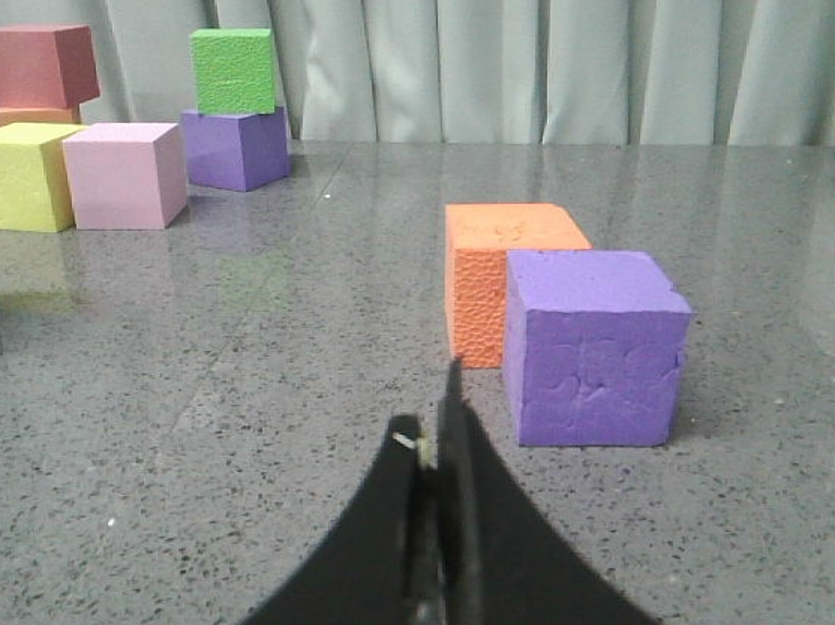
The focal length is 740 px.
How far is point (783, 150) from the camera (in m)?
0.733
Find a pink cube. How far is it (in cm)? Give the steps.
Location: (126, 174)
Edges: (68, 176), (186, 176)
Apparent span = 186 - 68 = 118 px
Real span: about 8.0 cm
Depth = focal length * real span / apparent span = 740 * 8.0 / 118 = 50.2 cm
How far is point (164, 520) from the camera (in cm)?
24.7
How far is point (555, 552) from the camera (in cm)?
7.5
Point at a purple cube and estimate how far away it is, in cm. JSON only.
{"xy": [595, 349], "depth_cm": 26.8}
